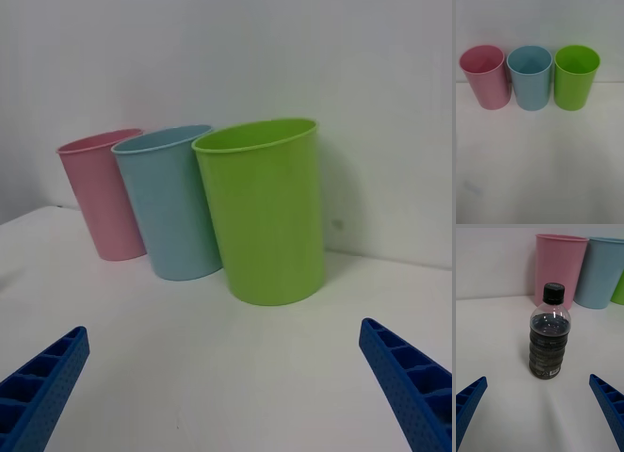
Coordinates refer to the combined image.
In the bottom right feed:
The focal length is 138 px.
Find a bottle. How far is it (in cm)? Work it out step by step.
Pixel: (549, 334)
Edges: (530, 330), (569, 331)
Size in pixels = sqrt((569 - 530)^2 + (331 - 330)^2) = 39 px
Real size ≈ 6.4 cm
Depth = focal length * real size / size in pixels = 138 * 6.4 / 39 = 22.6 cm
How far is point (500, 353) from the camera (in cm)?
32.9
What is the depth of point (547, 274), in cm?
43.0
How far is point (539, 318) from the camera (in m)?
0.210
